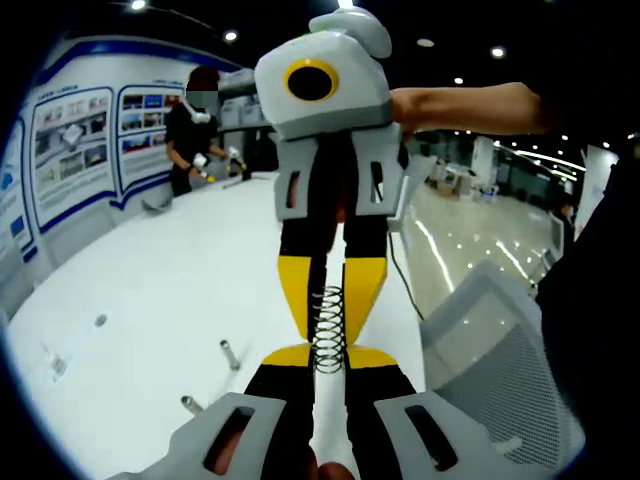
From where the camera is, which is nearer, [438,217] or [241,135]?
[241,135]

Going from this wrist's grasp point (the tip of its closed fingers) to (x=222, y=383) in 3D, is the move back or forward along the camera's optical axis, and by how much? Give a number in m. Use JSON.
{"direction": "forward", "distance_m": 0.099}

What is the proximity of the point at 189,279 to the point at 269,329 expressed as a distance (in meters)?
0.235

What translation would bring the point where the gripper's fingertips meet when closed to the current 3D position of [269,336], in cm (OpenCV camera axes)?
(-8.7, 8.2, 18.3)

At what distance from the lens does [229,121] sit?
217.2 cm

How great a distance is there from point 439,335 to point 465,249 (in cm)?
272.8

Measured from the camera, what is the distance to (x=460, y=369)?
220mm

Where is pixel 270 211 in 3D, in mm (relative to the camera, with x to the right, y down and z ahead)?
(-205, -131, 800)

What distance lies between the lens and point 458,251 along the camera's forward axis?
2355 mm

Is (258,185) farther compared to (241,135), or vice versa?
(241,135)

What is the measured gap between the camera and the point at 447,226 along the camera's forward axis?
3.073 metres

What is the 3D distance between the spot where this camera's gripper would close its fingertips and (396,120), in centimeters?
17.2

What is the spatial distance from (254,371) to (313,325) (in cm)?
20.4

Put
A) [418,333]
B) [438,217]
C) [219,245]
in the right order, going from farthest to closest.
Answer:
[438,217] > [219,245] > [418,333]

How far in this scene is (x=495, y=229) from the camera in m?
3.191

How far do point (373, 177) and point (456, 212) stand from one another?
465.9cm

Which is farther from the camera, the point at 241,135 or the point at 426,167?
the point at 241,135

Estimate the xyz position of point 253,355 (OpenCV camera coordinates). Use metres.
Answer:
(-0.100, 0.158, 0.264)

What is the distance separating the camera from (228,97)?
219.0 cm

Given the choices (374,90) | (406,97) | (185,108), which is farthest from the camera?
(185,108)

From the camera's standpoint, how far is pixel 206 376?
0.714 feet

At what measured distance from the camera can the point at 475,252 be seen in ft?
7.687

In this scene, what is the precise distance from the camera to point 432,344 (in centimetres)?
29.3

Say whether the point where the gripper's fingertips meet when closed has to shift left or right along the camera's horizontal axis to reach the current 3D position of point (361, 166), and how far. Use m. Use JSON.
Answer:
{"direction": "right", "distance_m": 0.018}

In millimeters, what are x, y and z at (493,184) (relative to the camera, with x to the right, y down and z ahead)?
(4882, -1746, 4464)

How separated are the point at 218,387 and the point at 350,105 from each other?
1.061 feet

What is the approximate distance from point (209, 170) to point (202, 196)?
1.355ft
